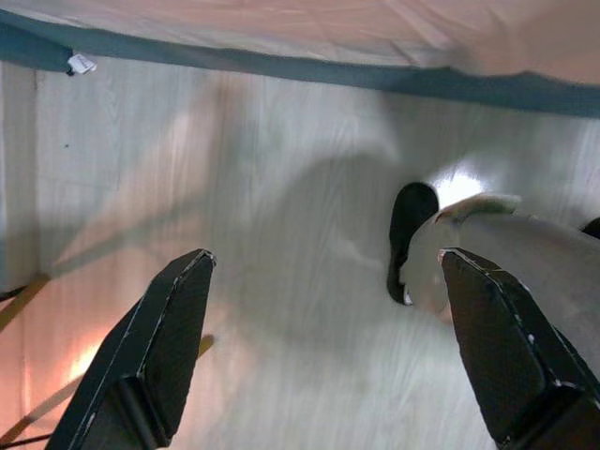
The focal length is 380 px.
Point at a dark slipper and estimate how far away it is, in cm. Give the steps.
Position in the image: (415, 205)
Opposite edges: (387, 289), (424, 184)
Apparent span = sqrt((424 - 387)^2 + (289 - 184)^2) = 111 px
Real span ≈ 18.0 cm
Distance = focal length * real span / apparent span = 380 * 18.0 / 111 = 61.6 cm
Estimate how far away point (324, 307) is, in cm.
66.1
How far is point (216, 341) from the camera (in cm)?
71.0
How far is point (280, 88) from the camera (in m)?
0.62
